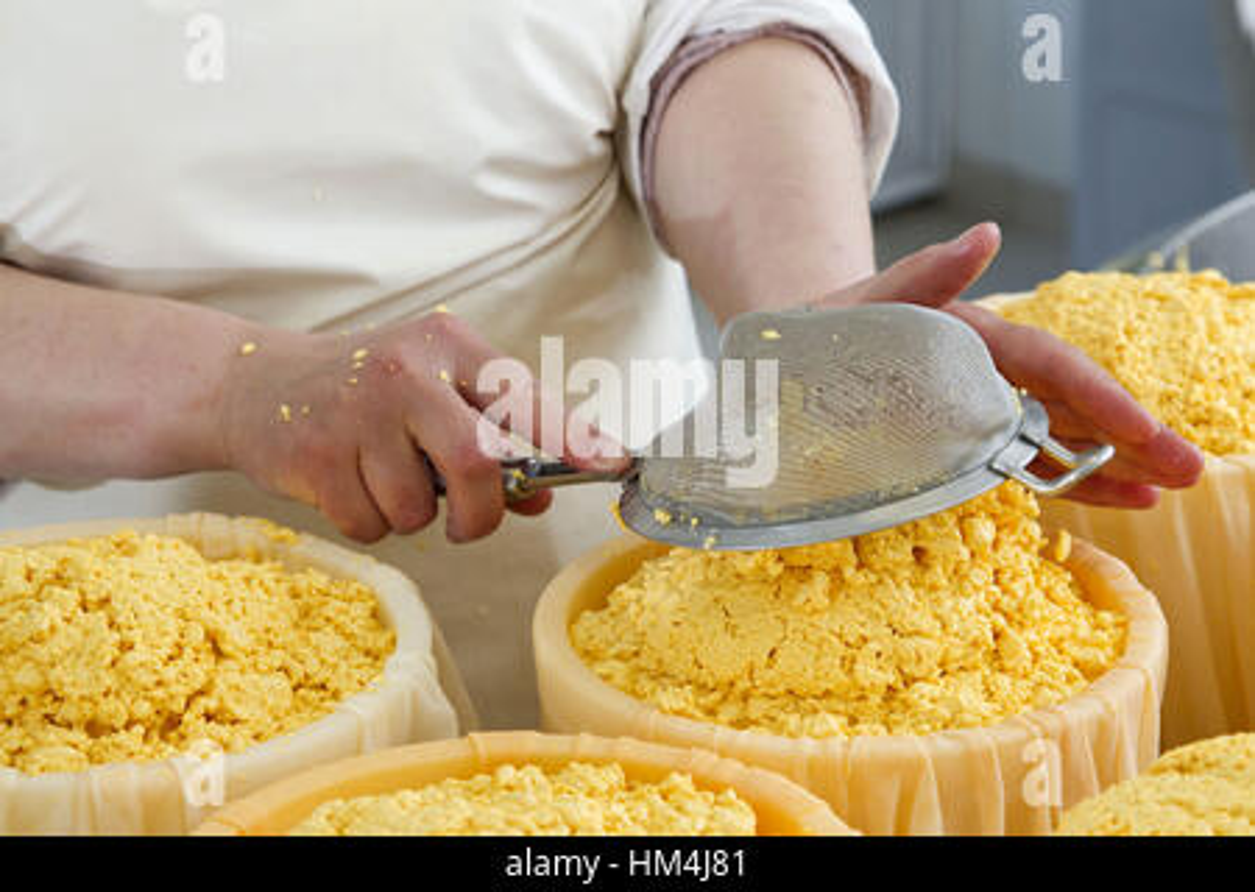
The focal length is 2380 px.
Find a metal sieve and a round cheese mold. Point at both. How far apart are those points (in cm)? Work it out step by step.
Metal sieve: pixel (835, 433), depth ~ 101.4 cm
Round cheese mold: pixel (534, 795), depth ~ 89.2 cm
Difference in the image plane ~ 18.4 cm
Depth difference = 101.4 - 89.2 = 12.2 cm
Distance = sqrt(difference in the image plane**2 + depth difference**2) = sqrt(18.4**2 + 12.2**2) = 22.1 cm
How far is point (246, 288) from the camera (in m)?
1.350
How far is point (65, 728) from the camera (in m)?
0.987
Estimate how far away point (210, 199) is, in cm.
130.0
